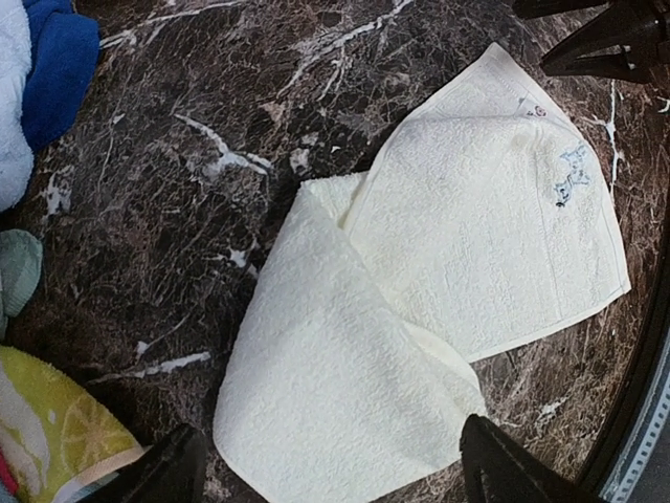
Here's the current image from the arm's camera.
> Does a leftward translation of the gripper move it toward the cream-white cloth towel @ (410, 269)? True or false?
false
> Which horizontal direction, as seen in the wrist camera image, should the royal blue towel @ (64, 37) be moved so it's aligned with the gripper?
right
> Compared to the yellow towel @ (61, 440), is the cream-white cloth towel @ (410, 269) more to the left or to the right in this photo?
right
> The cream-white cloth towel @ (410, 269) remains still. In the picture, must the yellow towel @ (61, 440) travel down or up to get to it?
up
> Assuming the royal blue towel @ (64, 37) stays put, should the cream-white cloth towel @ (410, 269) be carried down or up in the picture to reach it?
up
